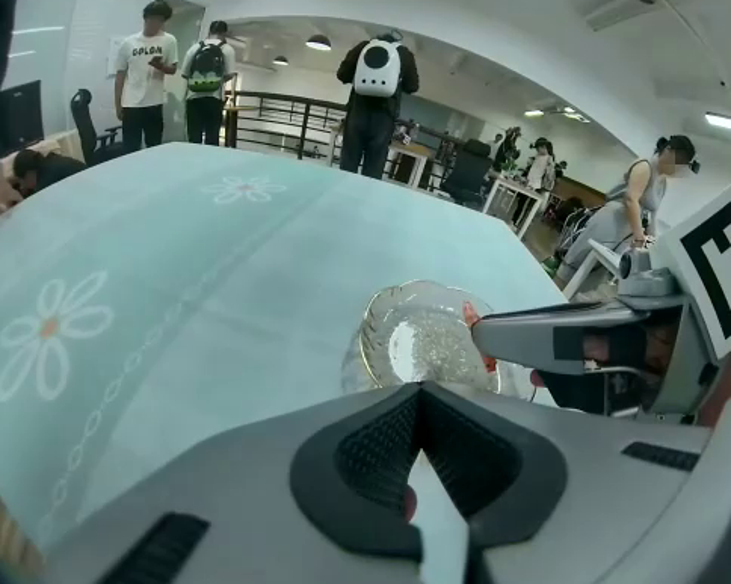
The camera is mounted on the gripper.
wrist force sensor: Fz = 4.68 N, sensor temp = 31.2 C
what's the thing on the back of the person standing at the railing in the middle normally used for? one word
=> Carrying
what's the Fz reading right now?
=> 4.68 N
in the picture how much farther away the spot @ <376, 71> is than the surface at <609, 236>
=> approximately 0.269 m
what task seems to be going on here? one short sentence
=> Two grippers seem to be handling a clear glass dish on a table.
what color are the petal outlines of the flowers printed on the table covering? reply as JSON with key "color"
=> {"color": "white"}
